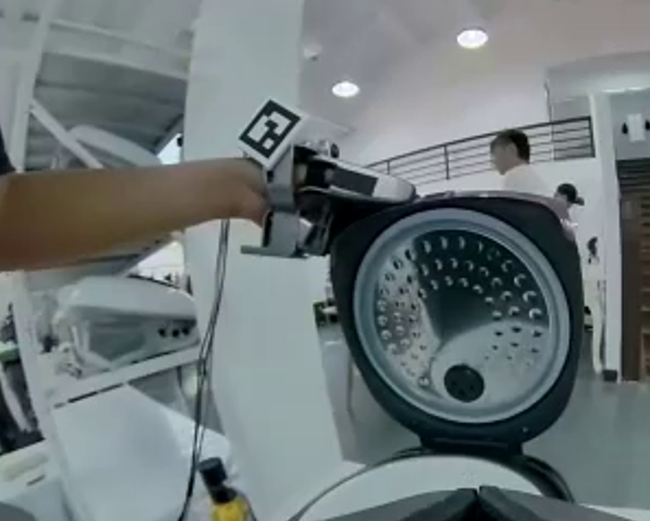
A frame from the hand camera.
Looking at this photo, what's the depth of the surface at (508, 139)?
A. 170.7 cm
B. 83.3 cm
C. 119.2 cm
A.
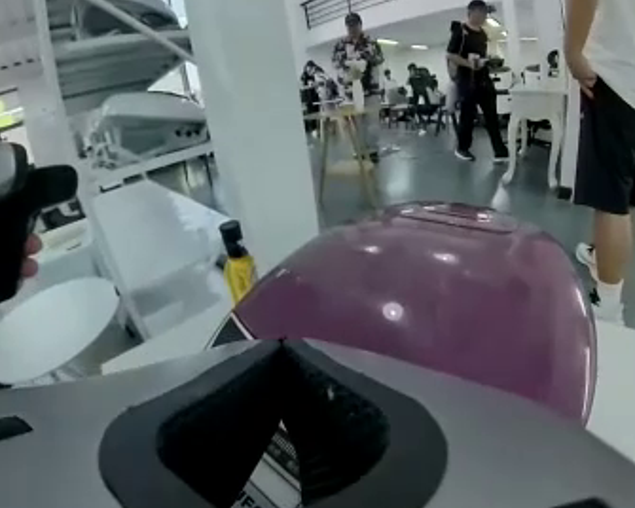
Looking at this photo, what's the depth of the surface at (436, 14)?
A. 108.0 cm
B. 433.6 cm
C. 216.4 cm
B.
